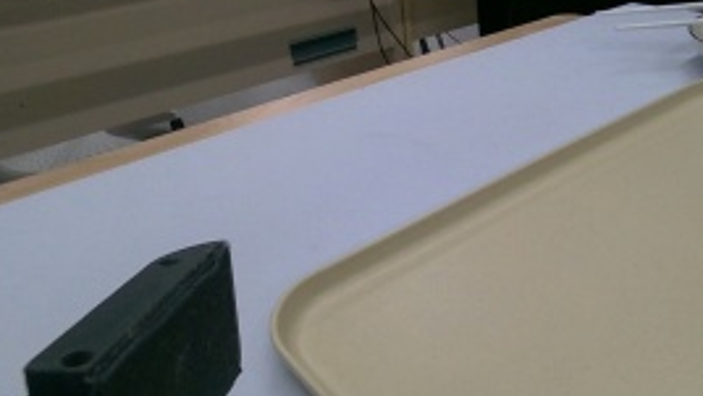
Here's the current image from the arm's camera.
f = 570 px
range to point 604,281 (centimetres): 22.9
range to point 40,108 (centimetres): 129.3
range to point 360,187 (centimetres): 34.2
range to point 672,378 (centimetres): 18.0
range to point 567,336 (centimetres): 20.6
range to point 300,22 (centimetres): 150.4
